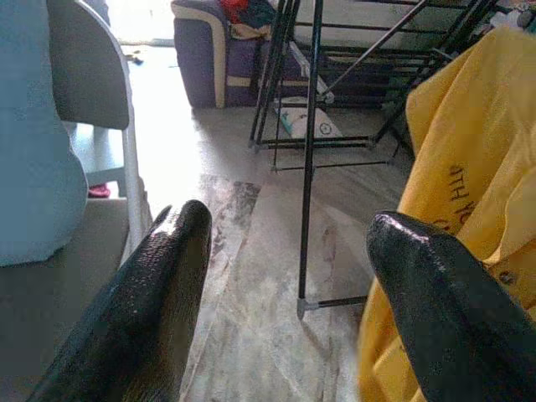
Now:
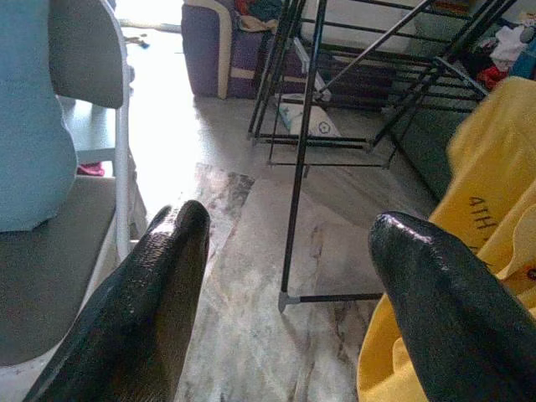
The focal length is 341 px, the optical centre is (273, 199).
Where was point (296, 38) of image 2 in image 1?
[291, 43]
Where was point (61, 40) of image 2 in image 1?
[62, 64]
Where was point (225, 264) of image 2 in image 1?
[240, 274]
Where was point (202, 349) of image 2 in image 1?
[224, 364]
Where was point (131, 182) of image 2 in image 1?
[142, 202]
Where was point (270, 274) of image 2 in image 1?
[285, 281]
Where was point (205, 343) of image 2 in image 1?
[227, 357]
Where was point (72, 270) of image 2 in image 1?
[90, 296]
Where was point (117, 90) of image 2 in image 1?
[122, 107]
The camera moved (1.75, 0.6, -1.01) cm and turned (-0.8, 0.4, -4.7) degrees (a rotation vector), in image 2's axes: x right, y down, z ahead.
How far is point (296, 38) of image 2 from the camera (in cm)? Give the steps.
In image 1: (291, 43)
Lens distortion: small
With the camera's turn undone = (291, 43) rotated by (0.8, -0.4, 4.7) degrees = (302, 39)
Shift in x = 302 - 296 = 6 px, too small to triangulate
Estimated depth ~ 93.7 cm
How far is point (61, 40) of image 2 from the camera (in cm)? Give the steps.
In image 1: (62, 64)
Lens distortion: small
With the camera's turn undone = (62, 64) rotated by (0.8, -0.4, 4.7) degrees = (70, 41)
Shift in x = 70 - 61 = 9 px, too small to triangulate
Estimated depth ~ 45.4 cm
